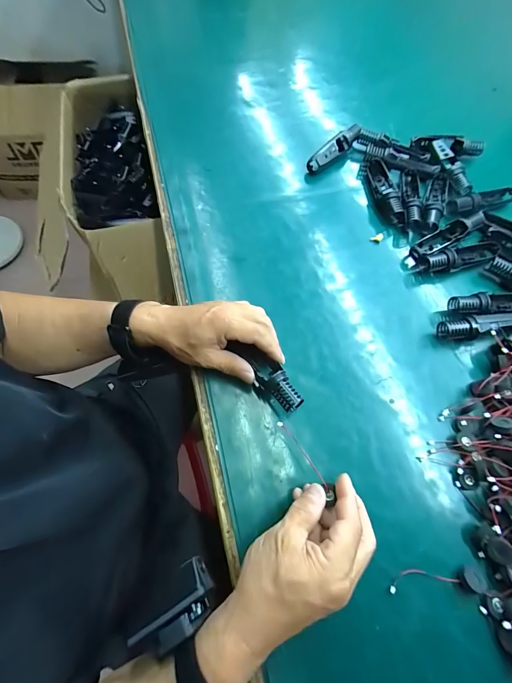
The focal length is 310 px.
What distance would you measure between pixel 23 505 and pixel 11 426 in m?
0.063

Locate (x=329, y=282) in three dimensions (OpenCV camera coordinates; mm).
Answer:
(102, -81, 434)

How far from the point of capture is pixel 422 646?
0.282 meters

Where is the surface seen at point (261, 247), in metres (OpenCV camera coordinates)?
(0.008, -0.135, 0.446)

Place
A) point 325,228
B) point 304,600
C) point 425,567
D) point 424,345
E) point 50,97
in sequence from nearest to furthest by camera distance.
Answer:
point 304,600 < point 425,567 < point 424,345 < point 325,228 < point 50,97

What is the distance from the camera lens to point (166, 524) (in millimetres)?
451

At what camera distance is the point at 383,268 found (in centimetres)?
45.3

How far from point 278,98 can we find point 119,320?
1.875 feet

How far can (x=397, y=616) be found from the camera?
0.289 metres

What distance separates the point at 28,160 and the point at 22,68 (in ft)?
1.096

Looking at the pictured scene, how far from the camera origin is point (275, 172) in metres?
0.507

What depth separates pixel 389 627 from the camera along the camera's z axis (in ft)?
0.937

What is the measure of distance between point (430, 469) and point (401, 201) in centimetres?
37.4

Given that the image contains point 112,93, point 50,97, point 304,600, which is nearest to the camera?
point 304,600

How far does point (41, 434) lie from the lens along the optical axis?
11.05 inches

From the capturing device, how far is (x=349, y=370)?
0.380 m

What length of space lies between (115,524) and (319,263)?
402 millimetres

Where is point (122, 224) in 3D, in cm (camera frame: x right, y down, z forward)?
(-27.9, -24.5, 65.4)

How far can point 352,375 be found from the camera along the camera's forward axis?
0.378m

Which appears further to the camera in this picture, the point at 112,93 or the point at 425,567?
the point at 112,93

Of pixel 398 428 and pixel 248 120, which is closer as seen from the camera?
pixel 398 428

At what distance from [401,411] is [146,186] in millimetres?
668

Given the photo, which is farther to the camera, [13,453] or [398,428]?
[398,428]
